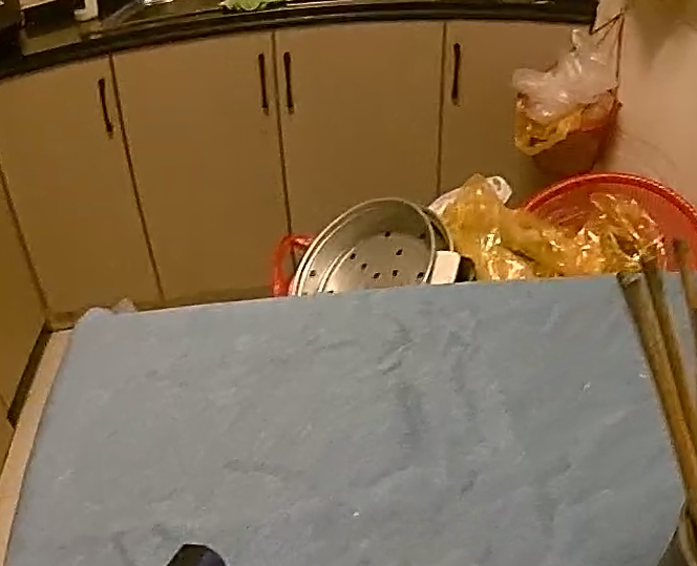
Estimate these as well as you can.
Give the depth of the point at (393, 436) relative to the camera. Give it in centimeters. The point at (393, 436) sits about 42.3 cm away.
From this vantage point, how far off is the steel steamer pan? Give it in centimeters. Looks like 92.9 cm.
Report the point-to-point distance between the point at (19, 236) and the red basket at (630, 219). Give it in centimeters. Best guess: 143.3 cm.
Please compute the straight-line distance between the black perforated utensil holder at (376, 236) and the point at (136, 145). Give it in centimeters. The camera can't see the black perforated utensil holder from here.
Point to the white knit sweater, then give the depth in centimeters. I can't find the white knit sweater in this picture.
Range to the point at (70, 89)? Give it in centimeters. Its depth is about 132.9 cm.
Do you have the blue table in sight? yes
